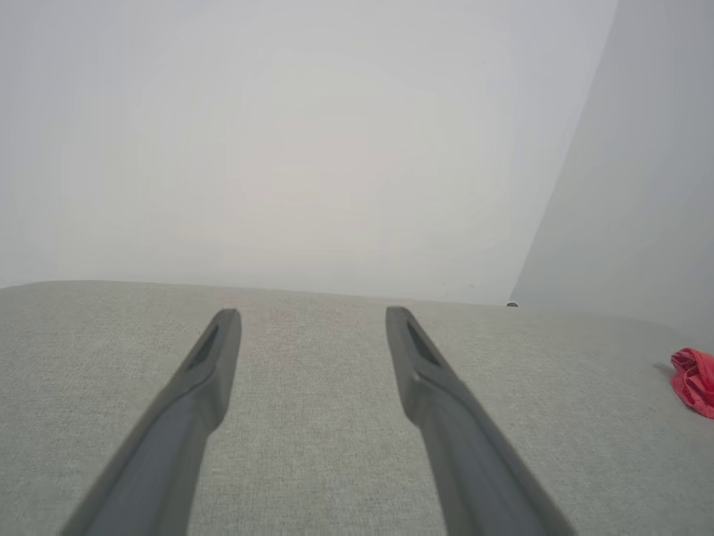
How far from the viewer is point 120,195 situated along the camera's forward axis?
23.41 inches

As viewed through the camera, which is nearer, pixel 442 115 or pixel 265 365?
pixel 265 365

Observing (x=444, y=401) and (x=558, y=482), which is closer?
(x=444, y=401)

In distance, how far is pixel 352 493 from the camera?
0.798 feet

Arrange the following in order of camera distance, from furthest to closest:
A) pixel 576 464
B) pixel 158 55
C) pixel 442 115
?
pixel 442 115 → pixel 158 55 → pixel 576 464

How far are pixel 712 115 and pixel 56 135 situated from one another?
122.9 cm

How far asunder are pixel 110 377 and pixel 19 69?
1.746ft

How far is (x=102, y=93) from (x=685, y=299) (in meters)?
1.337

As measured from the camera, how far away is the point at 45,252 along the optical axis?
1.993 feet

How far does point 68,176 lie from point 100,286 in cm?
26.5

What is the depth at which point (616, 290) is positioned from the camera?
0.907m

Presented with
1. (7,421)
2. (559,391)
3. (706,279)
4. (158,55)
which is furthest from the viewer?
(706,279)

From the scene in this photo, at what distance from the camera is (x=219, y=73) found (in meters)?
0.544

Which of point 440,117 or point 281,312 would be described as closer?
point 281,312

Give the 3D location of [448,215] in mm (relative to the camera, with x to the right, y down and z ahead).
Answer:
(175, -103, 731)

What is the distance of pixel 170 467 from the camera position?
0.061 meters

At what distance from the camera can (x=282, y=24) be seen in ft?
1.750

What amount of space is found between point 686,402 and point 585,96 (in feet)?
1.770

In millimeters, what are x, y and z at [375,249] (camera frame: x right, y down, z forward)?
(36, -36, 733)

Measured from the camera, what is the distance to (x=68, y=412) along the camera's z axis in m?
0.254

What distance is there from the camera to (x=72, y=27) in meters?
0.471

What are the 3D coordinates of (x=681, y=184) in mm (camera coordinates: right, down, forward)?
(689, -177, 819)

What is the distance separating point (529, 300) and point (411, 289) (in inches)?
10.93
